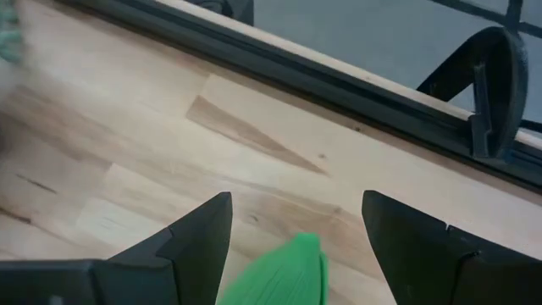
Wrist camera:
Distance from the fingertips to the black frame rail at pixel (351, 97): 10.7 cm.
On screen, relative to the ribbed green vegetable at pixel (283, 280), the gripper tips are higher.
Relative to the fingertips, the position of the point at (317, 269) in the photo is lower.
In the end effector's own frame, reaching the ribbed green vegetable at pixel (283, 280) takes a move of 0.5 cm to the left, 4.2 cm down and 0.1 cm forward.
